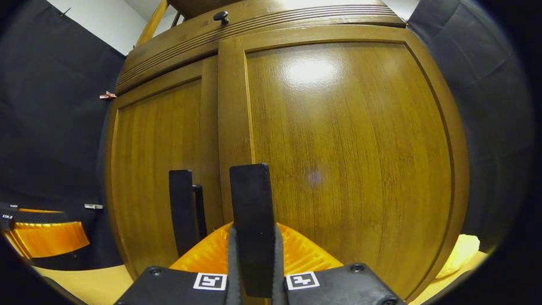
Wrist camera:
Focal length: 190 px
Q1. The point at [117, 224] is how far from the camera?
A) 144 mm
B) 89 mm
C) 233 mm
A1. C

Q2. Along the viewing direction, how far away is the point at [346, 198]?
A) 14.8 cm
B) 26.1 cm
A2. A

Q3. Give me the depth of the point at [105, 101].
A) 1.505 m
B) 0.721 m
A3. B

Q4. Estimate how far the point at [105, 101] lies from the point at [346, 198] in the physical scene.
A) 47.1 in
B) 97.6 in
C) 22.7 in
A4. A

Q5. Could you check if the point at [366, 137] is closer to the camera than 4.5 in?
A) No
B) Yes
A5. A

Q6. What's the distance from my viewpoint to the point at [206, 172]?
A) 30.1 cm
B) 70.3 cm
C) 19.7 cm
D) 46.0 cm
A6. C

